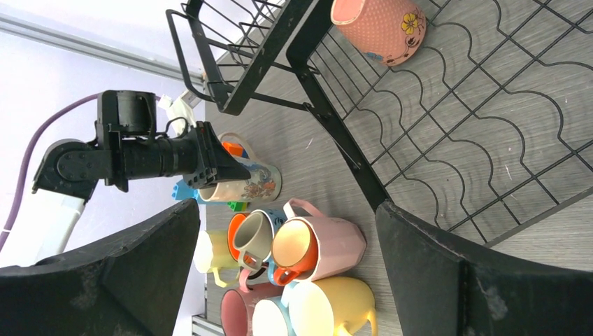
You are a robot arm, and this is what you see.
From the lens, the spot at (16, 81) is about six hundred eighty millimetres away.
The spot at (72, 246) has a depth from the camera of seven hundred one millimetres.
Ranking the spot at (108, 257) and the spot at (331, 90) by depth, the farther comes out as the spot at (331, 90).
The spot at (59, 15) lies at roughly six hundred ninety-three millimetres from the camera.
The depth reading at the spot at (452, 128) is three hundred forty-nine millimetres.
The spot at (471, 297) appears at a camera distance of seventy-one millimetres.
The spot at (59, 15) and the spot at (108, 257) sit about eight hundred seventy-five millimetres from each other.
